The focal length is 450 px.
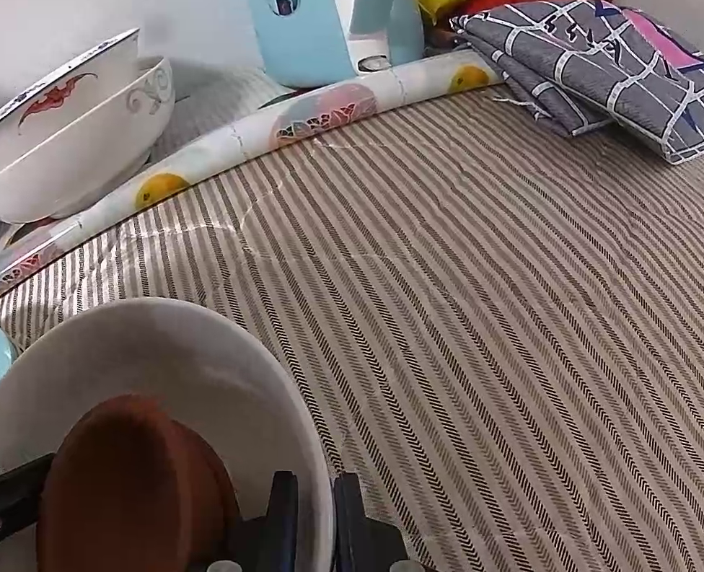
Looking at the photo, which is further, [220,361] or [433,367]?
[433,367]

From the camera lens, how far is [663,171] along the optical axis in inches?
10.39

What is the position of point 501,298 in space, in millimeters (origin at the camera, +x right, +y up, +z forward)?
(72, -4, 206)

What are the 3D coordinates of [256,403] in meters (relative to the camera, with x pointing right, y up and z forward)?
(-0.027, -0.033, 0.121)

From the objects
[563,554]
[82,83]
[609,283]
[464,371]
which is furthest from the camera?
[82,83]

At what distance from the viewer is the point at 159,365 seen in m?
0.127

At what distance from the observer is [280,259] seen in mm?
240

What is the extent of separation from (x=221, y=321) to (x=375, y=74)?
0.874 feet

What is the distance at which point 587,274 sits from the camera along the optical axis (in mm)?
209

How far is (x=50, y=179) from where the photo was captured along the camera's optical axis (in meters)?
0.239

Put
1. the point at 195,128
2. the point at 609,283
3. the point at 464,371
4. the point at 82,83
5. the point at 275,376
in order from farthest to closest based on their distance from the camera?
the point at 195,128, the point at 82,83, the point at 609,283, the point at 464,371, the point at 275,376

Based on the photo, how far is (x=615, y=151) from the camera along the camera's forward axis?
279 mm

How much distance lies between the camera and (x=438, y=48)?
371 millimetres

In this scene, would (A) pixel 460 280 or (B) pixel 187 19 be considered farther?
(B) pixel 187 19

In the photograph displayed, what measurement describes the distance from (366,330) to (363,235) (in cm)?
6.2

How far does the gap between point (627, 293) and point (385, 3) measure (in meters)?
0.238

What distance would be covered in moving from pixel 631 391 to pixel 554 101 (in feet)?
0.707

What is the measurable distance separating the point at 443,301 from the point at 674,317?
128 millimetres

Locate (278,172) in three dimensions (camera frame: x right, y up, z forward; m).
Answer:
(-0.048, 0.078, 0.292)

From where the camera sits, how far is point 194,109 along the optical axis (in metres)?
0.390

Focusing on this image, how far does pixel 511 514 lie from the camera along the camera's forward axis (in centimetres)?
14.4

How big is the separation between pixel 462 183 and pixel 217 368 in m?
0.197
